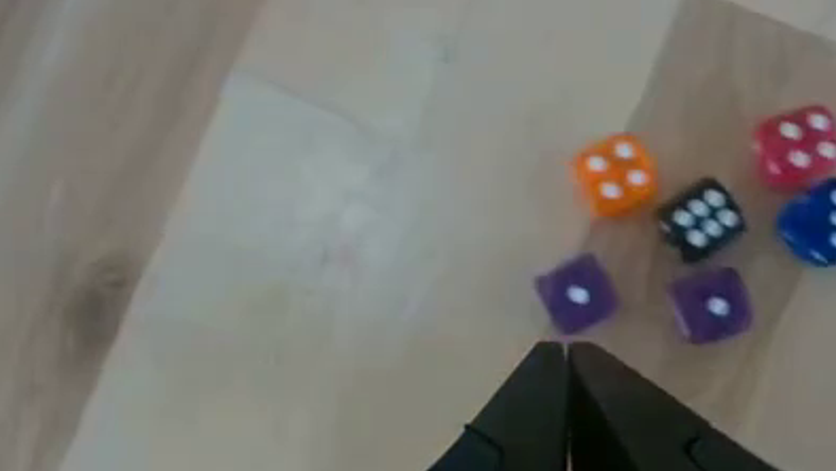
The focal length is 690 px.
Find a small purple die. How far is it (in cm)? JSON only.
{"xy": [709, 295], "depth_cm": 13.4}
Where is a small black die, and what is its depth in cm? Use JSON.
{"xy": [701, 217], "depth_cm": 13.5}
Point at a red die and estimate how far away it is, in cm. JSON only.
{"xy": [798, 149], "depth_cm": 13.5}
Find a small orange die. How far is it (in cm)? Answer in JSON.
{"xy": [616, 168], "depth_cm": 13.6}
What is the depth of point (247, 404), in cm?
15.1
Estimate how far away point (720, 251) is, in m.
0.147
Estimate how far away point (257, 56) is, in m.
0.155
